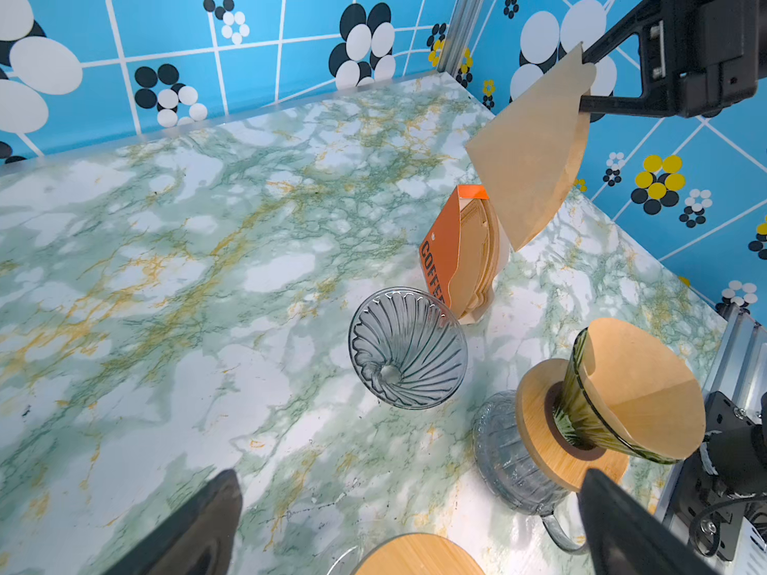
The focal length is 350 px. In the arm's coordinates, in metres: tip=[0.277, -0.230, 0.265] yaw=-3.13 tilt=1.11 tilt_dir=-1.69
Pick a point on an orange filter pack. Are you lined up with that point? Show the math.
Orange filter pack: at (459, 257)
Spot straight below the gripper: (325, 533)
Gap right in the image ≈ 0.108 m
Gap up in the image ≈ 0.232 m
Image right, in the arm's axes = (cos(yaw), sin(yaw)) = (cos(-3.13), sin(-3.13)) = (-1.000, -0.012)
Image up, in the arm's axes = (-sin(yaw), cos(yaw)) = (0.012, -1.000)
Move = gap right × image right + gap up × image up = 0.108 × (-1.000, -0.012) + 0.232 × (0.012, -1.000) = (-0.105, -0.233) m
Target = tip + move = (0.277, -0.230) + (-0.105, -0.233) = (0.172, -0.463) m
Length of the move = √((-0.105)² + (-0.233)²) = 0.256 m
Lined up (within 0.02 m)? 0.256 ≥ 0.02, so no
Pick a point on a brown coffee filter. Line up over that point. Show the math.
Brown coffee filter: at (529, 160)
Spot straight below the gripper: (325, 533)
Gap right in the image ≈ 0.104 m
Gap up in the image ≈ 0.209 m
Image right, in the arm's axes = (cos(yaw), sin(yaw)) = (cos(-3.13), sin(-3.13)) = (-1.000, -0.012)
Image up, in the arm's axes = (-sin(yaw), cos(yaw)) = (0.012, -1.000)
Move = gap right × image right + gap up × image up = 0.104 × (-1.000, -0.012) + 0.209 × (0.012, -1.000) = (-0.101, -0.210) m
Target = tip + move = (0.277, -0.230) + (-0.101, -0.210) = (0.176, -0.440) m
Length of the move = √((-0.101)² + (-0.210)²) = 0.233 m
Lined up before the move (within 0.02 m)? 0.233 ≥ 0.02, so no
